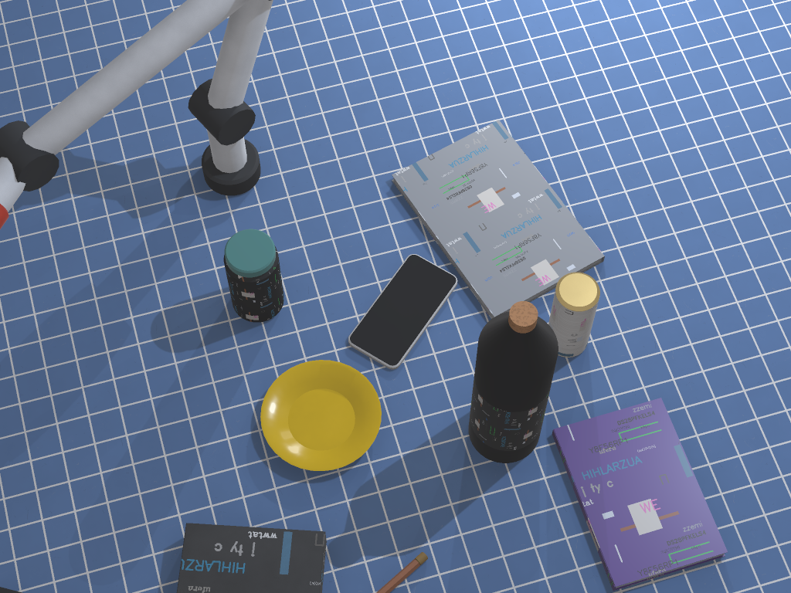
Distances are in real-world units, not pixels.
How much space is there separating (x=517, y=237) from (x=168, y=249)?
455mm

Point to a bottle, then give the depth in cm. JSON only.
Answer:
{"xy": [511, 384], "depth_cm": 162.1}

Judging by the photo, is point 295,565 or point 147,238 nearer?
point 295,565

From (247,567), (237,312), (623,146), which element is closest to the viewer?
(247,567)

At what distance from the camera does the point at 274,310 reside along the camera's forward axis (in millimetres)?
1896

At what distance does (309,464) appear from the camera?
180.4 centimetres

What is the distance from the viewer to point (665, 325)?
1.91 metres

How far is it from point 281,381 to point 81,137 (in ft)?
1.54

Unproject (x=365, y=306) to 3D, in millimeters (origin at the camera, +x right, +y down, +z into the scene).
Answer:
(-38, 12, 1923)

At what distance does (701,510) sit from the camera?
1778mm

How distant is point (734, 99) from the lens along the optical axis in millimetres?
2076

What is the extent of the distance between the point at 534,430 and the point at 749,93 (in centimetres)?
63.4

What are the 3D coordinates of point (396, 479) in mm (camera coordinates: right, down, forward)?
(1, 221, 1813)

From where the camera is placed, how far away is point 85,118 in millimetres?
1772

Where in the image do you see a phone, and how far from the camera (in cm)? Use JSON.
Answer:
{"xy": [402, 311], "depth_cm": 191.1}

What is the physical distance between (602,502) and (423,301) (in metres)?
0.34

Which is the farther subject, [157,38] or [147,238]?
[147,238]

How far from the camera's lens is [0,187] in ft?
5.82

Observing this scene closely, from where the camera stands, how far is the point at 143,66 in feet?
5.74
